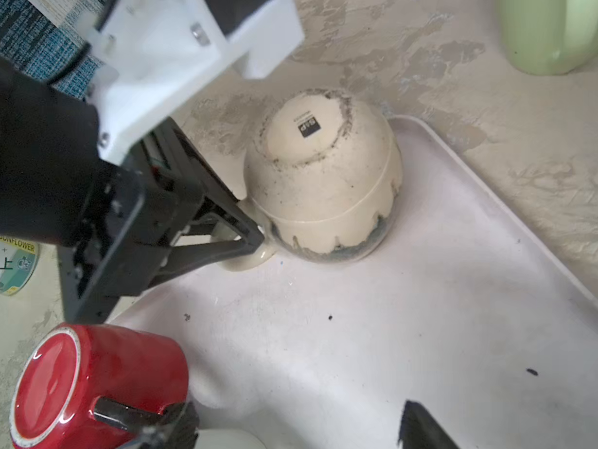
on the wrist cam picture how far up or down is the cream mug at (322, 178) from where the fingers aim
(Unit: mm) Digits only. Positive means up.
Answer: +36
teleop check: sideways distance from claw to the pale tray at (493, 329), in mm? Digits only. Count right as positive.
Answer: +113
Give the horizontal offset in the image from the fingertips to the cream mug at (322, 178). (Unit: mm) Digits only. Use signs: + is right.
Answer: +15
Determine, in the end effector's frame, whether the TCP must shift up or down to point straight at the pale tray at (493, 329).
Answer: down
